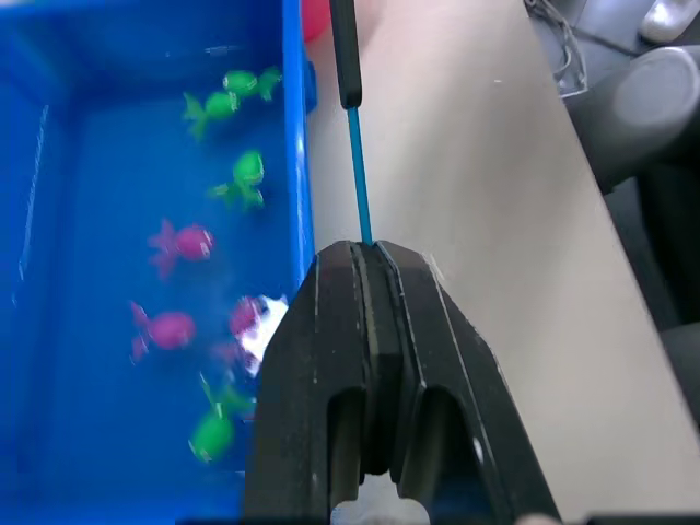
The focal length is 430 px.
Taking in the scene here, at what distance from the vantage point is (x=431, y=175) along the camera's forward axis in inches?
11.01

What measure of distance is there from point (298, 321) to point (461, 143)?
0.253 meters

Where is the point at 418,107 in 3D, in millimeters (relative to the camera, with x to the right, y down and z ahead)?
(48, -108, 303)

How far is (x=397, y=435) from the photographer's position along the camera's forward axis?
0.207 feet

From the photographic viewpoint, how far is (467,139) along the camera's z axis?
0.288 m

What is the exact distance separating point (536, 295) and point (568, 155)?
99 millimetres

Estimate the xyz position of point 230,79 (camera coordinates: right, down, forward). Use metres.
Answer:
(-0.075, -0.114, 0.268)

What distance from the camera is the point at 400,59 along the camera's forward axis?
1.056 feet

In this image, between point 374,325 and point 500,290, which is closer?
point 374,325

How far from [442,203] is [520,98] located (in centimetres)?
10.0

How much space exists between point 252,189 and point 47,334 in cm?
14.1

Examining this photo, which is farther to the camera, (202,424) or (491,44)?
(491,44)

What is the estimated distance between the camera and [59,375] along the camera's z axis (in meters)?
0.233

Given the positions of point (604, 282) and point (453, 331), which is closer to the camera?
point (453, 331)

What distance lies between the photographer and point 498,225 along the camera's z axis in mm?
260

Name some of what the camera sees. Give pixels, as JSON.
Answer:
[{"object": "net", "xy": [352, 121]}]

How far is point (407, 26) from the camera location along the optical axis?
33.5cm

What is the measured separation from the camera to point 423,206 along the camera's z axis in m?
0.271
